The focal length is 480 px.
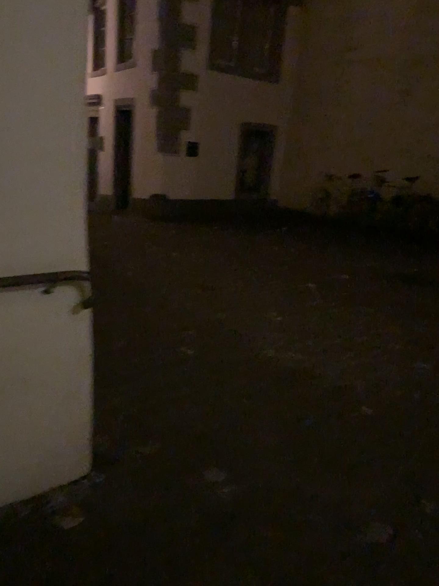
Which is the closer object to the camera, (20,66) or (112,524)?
(20,66)

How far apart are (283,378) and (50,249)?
1759mm

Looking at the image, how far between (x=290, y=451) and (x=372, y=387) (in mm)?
946

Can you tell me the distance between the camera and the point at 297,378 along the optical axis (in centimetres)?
297

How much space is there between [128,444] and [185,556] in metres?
0.64

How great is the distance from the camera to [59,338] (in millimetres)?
1749

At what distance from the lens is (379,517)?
184 cm

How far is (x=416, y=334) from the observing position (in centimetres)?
385

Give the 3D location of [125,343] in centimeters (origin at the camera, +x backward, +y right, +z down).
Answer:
(-318, -61, 37)

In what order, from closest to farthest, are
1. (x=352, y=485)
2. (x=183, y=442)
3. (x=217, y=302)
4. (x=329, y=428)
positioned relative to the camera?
(x=352, y=485) < (x=183, y=442) < (x=329, y=428) < (x=217, y=302)

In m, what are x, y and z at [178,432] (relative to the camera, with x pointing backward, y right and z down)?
(-2.28, -0.19, 0.68)

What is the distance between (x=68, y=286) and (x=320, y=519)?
1260 millimetres

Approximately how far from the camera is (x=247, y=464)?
6.84ft

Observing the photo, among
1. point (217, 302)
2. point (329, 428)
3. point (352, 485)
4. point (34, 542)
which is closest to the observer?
point (34, 542)

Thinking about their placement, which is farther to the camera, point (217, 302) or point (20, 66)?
point (217, 302)

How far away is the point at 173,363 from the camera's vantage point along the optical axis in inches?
117

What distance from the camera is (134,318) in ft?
12.1

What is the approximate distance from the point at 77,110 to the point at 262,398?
5.83 feet

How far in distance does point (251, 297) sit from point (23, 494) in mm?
2918

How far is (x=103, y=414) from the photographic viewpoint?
2354 millimetres

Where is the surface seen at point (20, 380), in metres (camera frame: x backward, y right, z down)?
(-1.73, -0.71, 0.33)

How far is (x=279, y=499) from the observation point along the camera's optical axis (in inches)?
74.6

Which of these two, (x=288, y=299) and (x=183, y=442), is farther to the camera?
(x=288, y=299)
